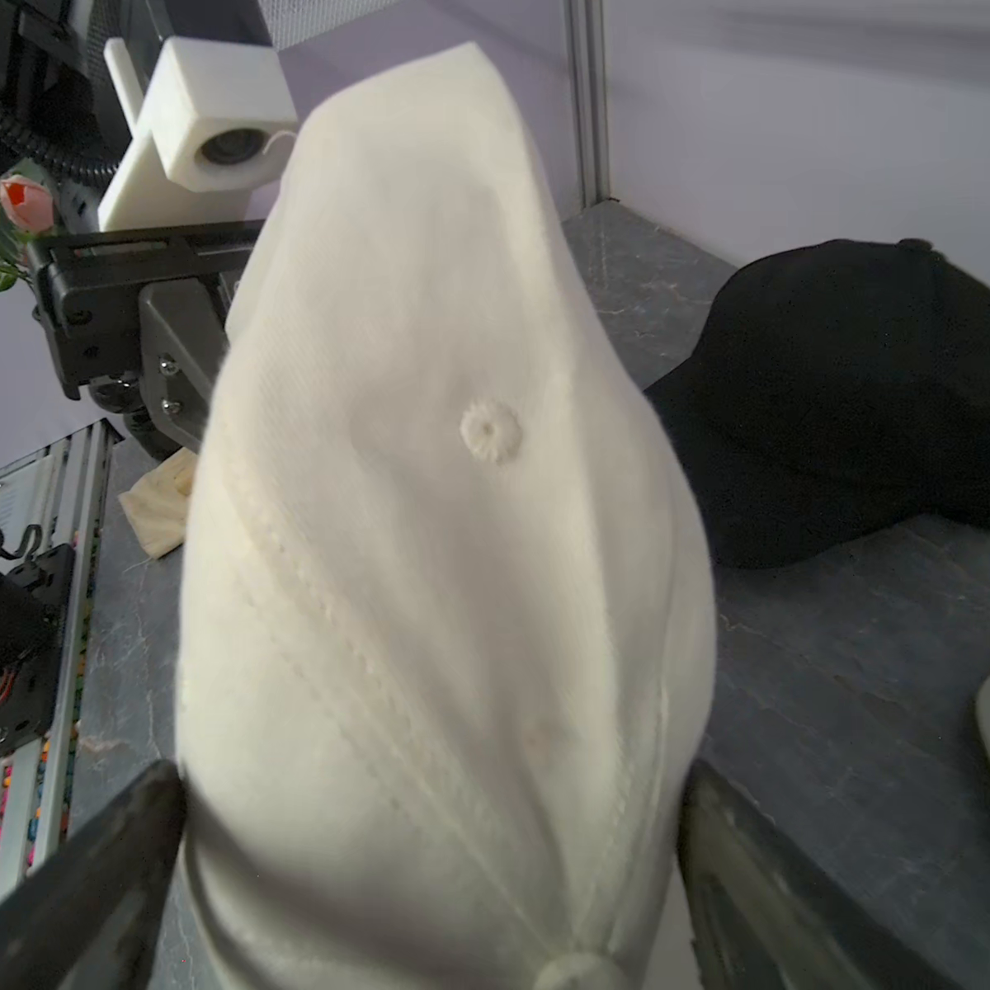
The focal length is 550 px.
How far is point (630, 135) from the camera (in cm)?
66.7
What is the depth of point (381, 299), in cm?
9.0
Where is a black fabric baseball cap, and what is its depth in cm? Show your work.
Pixel: (865, 397)
Opposite edges: (830, 241), (879, 528)
Size in the image = √((879 − 830)² + (528 − 241)²) = 291 px
Actual size ≈ 16.9 cm
Distance from the camera = focal length × actual size / size in the image = 550 × 16.9 / 291 = 31.9 cm
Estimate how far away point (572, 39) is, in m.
0.652
